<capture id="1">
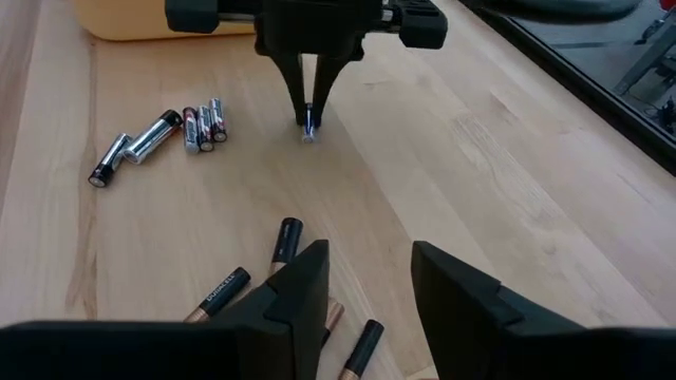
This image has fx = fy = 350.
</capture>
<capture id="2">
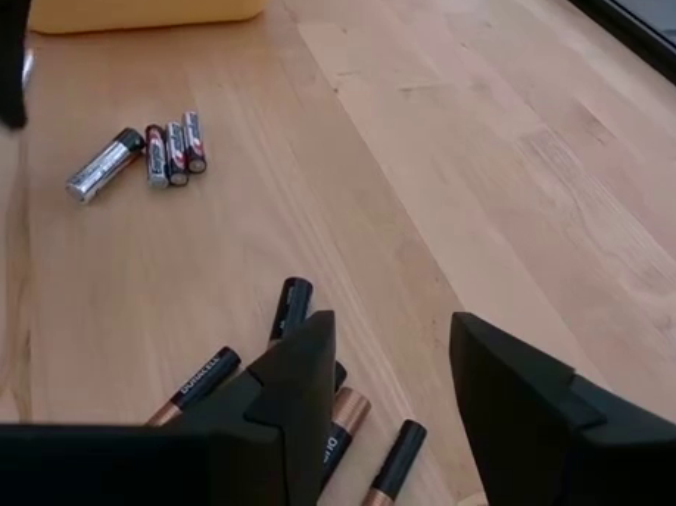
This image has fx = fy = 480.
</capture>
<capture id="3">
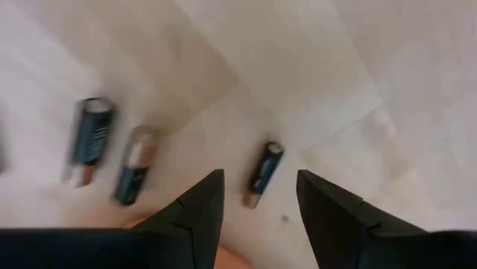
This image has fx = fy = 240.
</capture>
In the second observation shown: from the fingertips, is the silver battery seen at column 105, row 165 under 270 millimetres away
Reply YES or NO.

YES.

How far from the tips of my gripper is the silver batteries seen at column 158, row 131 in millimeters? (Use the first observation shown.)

208

